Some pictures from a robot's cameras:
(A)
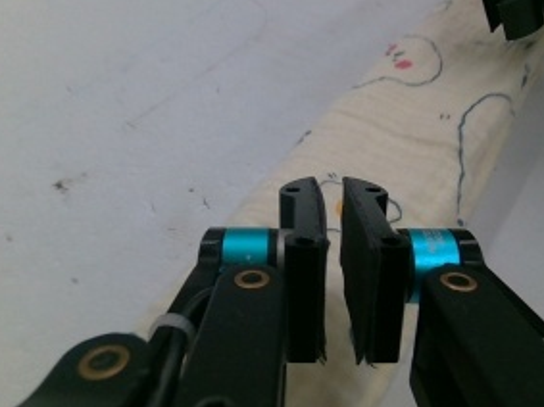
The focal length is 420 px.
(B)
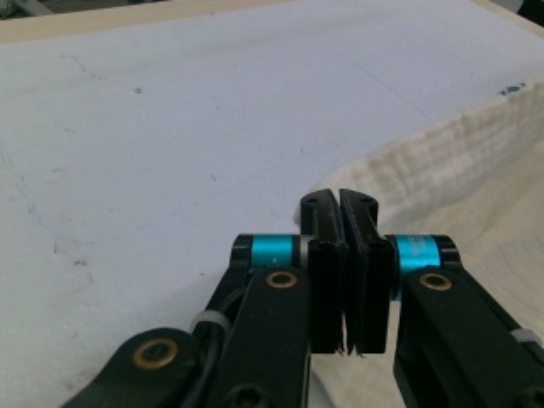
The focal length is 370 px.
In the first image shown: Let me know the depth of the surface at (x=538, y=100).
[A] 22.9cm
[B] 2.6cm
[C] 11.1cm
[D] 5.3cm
A
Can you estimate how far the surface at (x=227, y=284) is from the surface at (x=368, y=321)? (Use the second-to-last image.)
2.9cm
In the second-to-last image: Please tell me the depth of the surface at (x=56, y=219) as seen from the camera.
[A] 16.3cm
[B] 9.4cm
A
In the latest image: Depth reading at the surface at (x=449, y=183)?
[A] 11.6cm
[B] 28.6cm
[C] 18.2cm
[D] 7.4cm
C
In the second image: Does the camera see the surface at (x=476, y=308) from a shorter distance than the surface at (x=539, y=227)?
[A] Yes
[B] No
A
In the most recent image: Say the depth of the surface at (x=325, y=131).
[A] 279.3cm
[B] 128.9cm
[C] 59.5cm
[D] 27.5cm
D
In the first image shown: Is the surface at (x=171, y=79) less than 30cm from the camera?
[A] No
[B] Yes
B
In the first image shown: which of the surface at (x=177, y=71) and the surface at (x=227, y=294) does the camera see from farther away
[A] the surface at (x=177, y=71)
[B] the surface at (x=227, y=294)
A
